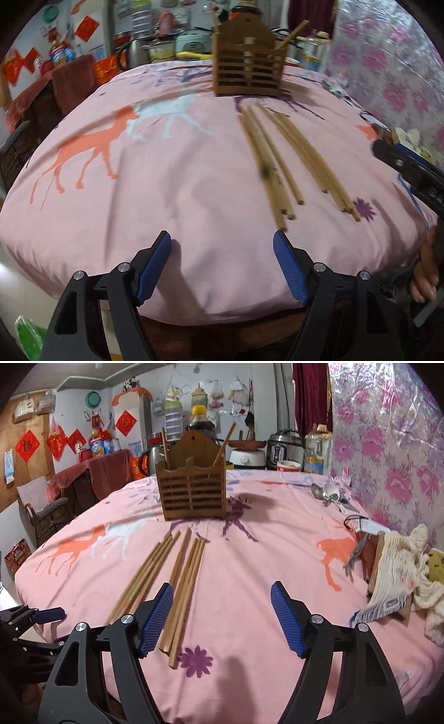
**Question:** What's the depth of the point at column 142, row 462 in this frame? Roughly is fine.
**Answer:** ~102 cm

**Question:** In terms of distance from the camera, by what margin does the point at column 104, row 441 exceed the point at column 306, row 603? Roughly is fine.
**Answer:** ~123 cm

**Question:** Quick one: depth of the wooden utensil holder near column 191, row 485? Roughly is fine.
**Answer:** ~34 cm

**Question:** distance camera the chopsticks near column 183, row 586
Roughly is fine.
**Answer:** ~21 cm

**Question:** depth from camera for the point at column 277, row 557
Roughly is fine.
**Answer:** ~25 cm

